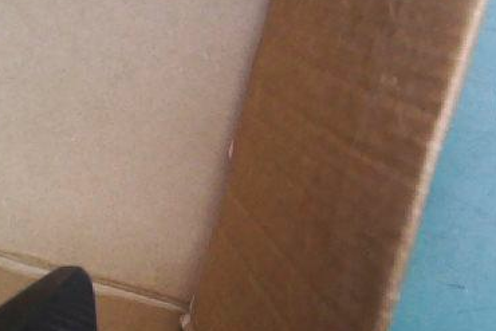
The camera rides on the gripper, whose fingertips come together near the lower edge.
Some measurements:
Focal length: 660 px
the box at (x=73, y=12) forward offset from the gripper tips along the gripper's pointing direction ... 125 millimetres
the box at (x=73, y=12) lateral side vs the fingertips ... Left
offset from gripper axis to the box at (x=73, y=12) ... Left: 81 millimetres, up: 35 millimetres
